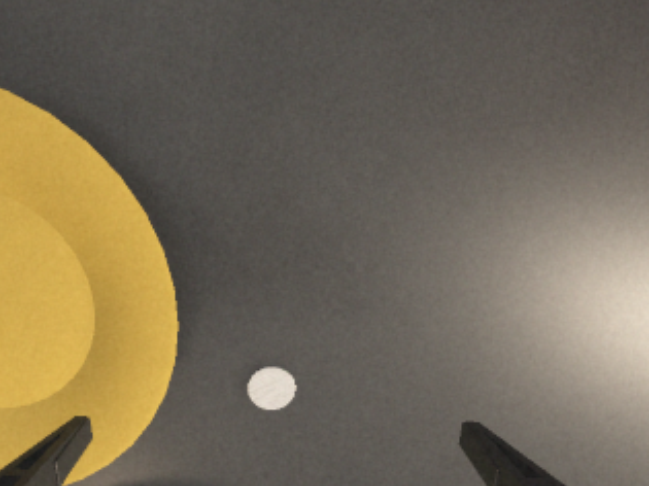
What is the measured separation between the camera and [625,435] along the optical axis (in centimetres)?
21.2

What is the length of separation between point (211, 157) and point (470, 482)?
195 millimetres

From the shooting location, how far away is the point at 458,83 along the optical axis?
17.6 cm

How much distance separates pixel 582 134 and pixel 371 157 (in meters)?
0.080

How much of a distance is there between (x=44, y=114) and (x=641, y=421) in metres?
0.284

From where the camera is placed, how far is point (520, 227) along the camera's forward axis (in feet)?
0.618

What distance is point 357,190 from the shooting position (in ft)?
0.581

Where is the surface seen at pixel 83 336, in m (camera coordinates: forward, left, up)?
(0.166, 0.104, -0.040)

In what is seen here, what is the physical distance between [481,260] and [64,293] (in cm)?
17.4

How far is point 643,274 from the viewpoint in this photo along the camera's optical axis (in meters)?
0.199

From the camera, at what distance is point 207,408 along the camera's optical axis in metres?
0.183

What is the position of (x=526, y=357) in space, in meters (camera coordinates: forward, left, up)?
(0.199, -0.088, -0.052)

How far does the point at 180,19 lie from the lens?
0.521 feet

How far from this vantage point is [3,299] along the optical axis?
15.9 cm
